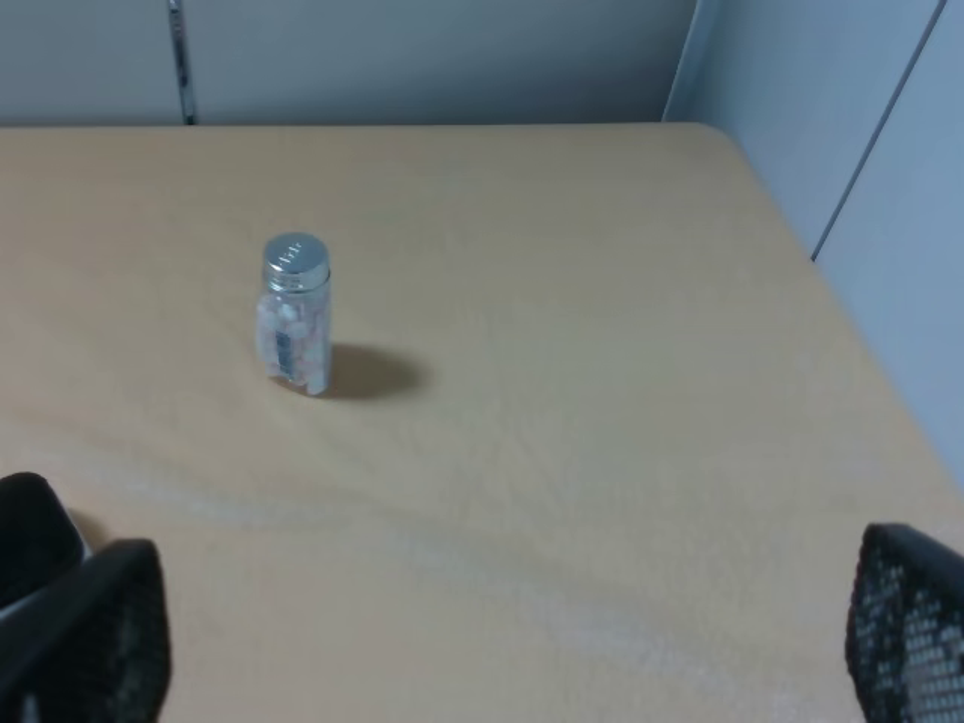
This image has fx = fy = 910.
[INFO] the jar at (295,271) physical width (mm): 36
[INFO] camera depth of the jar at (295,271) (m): 0.434
